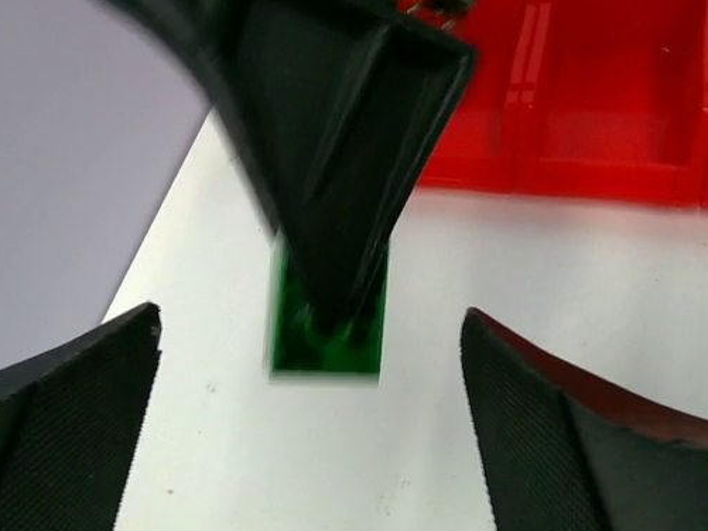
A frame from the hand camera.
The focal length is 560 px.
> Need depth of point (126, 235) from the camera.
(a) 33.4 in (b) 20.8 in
(b)
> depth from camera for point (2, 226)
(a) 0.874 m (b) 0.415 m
(b)
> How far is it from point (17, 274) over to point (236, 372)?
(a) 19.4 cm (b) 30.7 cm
(a)
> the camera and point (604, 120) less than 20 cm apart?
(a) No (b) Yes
(a)
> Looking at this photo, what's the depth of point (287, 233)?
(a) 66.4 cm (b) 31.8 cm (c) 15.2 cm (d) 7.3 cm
(c)
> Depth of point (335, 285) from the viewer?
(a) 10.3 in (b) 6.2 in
(b)
